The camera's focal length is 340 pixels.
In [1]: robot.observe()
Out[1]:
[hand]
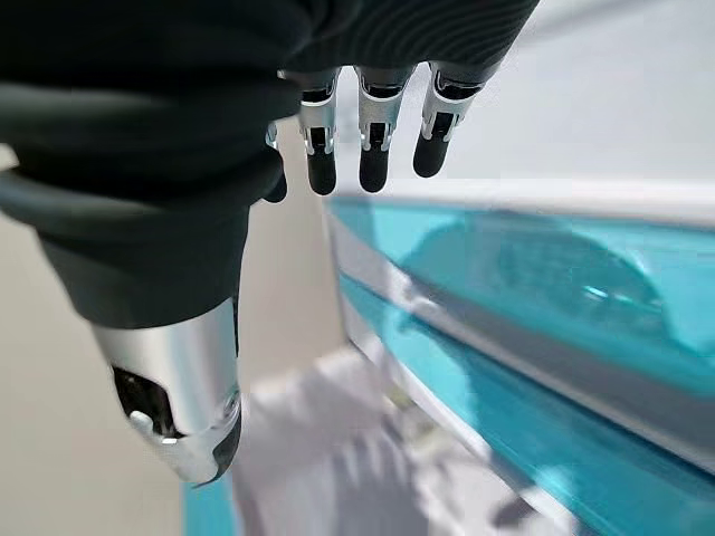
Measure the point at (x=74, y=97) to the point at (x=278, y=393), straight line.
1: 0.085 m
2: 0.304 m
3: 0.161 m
2
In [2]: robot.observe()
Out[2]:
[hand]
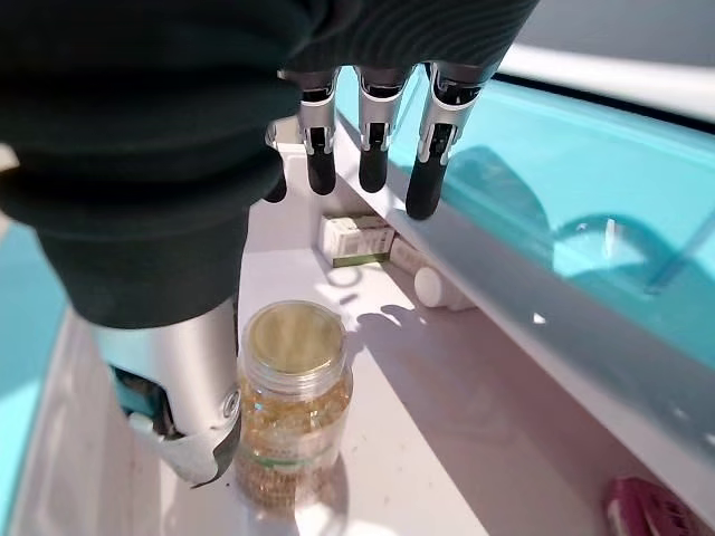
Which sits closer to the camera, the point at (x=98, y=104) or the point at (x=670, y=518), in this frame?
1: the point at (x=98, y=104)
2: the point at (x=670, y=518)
1
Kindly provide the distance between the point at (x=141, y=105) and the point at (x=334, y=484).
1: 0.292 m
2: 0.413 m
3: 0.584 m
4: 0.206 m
4
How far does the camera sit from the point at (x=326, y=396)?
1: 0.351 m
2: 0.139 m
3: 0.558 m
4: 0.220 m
2
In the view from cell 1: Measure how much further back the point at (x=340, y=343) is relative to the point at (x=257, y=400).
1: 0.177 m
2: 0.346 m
2
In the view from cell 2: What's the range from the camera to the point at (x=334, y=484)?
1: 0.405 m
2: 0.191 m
2
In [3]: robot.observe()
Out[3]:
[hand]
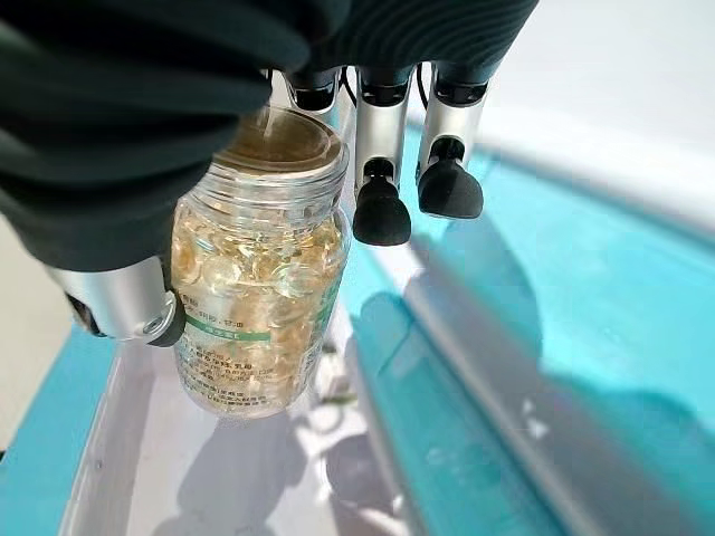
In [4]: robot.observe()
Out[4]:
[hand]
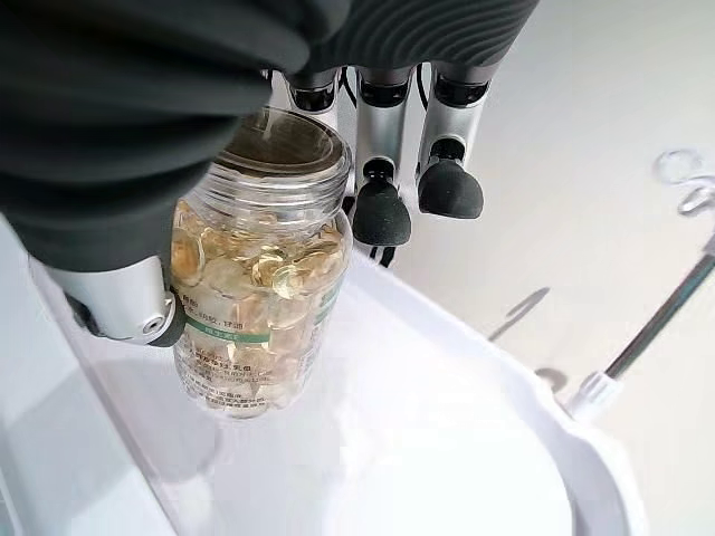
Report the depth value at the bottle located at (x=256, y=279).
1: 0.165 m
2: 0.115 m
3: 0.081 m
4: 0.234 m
3
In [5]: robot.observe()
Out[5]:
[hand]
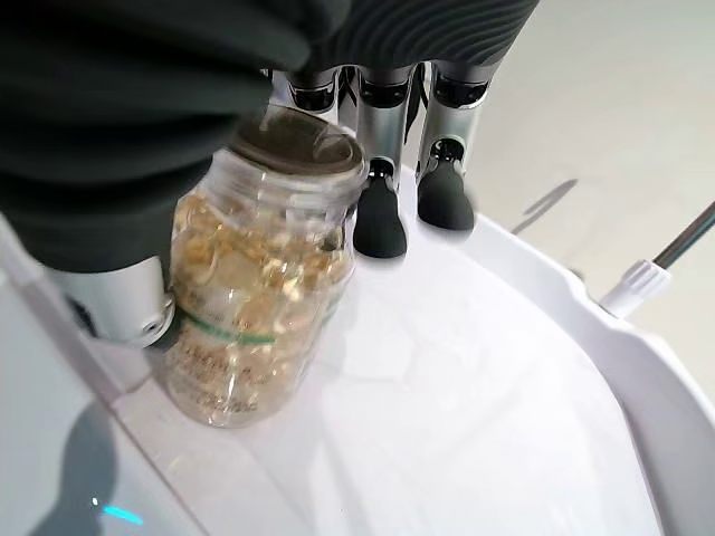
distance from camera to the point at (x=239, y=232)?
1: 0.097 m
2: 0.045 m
1
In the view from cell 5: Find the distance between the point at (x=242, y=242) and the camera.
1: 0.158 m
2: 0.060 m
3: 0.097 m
3
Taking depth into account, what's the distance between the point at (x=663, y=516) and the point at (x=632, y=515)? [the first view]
0.011 m
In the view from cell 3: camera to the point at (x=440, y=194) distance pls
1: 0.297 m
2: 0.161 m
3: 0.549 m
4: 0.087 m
4
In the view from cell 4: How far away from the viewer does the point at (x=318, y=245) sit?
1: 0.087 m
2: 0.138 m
1
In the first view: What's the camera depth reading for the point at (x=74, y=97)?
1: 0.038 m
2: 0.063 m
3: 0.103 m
1
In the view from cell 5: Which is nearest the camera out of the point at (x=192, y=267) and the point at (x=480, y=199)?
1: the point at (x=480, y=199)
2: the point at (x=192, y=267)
2
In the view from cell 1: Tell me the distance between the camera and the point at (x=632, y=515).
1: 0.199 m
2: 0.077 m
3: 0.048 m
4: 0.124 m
4
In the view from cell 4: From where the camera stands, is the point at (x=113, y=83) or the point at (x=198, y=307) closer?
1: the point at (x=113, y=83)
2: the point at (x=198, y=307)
1
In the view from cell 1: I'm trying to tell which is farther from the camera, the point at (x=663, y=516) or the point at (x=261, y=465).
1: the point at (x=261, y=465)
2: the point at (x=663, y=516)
1
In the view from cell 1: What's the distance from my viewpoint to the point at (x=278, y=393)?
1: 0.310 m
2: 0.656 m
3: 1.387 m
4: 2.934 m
1
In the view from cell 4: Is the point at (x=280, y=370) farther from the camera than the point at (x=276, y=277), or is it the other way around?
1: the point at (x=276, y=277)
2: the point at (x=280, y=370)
2
